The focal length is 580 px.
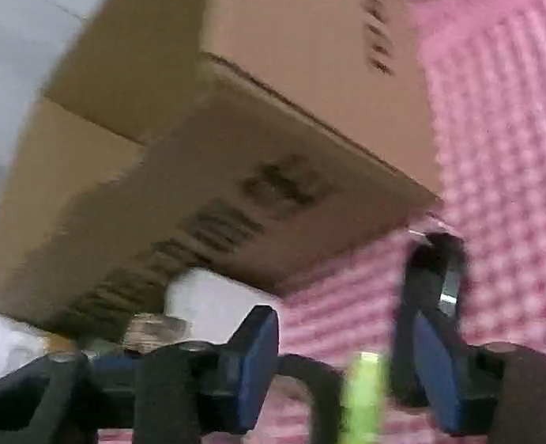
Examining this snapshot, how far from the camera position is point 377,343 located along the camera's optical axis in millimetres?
246

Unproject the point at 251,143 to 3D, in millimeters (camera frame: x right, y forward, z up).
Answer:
(-8, 205, 27)

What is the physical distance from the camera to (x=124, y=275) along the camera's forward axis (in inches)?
11.94

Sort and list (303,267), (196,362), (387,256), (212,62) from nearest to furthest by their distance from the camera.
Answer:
(196,362) → (212,62) → (387,256) → (303,267)

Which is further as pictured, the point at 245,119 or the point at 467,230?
the point at 467,230

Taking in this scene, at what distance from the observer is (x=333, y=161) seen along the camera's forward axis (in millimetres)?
217

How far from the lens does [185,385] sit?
0.285ft

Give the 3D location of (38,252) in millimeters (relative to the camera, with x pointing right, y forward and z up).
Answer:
(-119, 281, -17)

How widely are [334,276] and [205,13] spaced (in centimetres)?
24.2

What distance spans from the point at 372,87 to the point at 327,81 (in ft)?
0.092

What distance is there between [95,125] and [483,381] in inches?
19.73

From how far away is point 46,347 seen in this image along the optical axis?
1.095 ft

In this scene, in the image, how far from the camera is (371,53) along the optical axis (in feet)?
0.857

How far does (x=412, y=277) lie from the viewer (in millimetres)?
229

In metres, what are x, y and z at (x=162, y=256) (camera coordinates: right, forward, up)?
(-0.054, 0.284, -0.017)

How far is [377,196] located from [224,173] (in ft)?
0.211

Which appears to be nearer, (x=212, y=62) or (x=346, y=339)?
(x=212, y=62)

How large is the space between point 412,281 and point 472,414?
0.469 ft

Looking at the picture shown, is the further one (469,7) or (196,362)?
(469,7)

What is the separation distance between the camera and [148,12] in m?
0.421

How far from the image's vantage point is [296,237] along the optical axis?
0.265m

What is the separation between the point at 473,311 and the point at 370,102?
0.313 ft

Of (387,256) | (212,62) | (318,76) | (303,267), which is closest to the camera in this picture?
(212,62)
